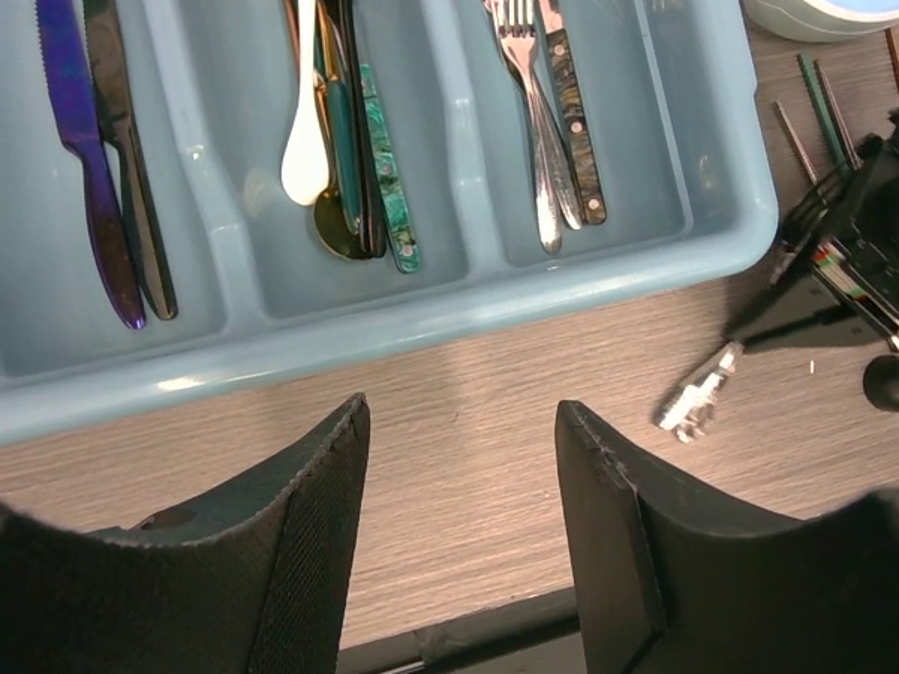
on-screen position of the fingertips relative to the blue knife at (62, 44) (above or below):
below
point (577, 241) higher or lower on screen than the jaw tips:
higher
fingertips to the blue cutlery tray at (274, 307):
17.4 centimetres
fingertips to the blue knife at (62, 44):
32.4 centimetres
